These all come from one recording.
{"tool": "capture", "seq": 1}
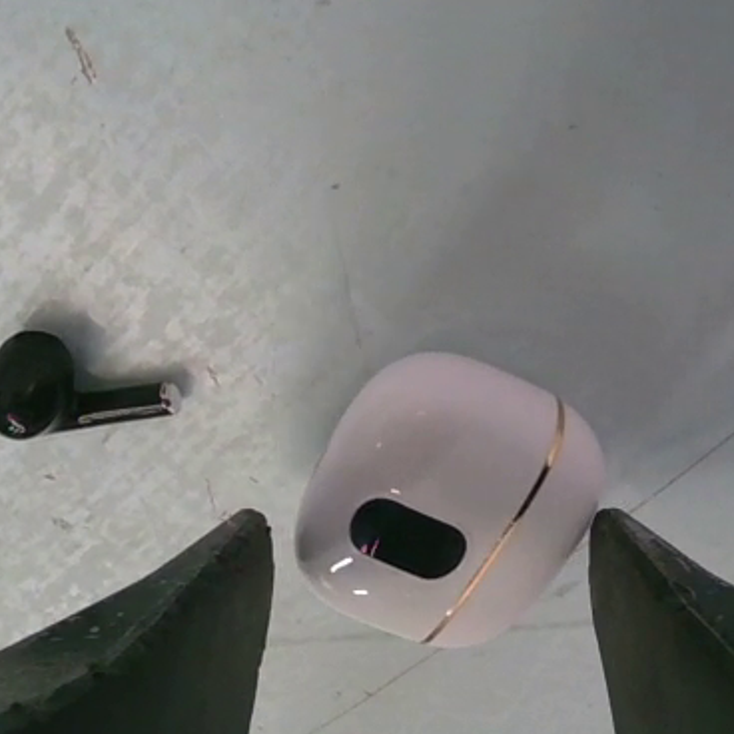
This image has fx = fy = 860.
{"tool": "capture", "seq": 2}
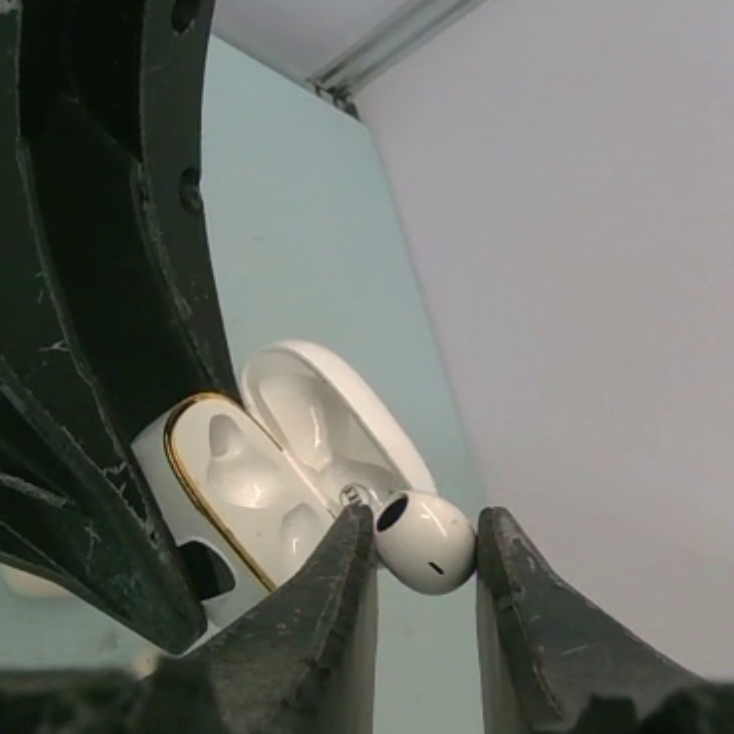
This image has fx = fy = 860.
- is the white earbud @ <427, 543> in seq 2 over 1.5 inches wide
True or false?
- false
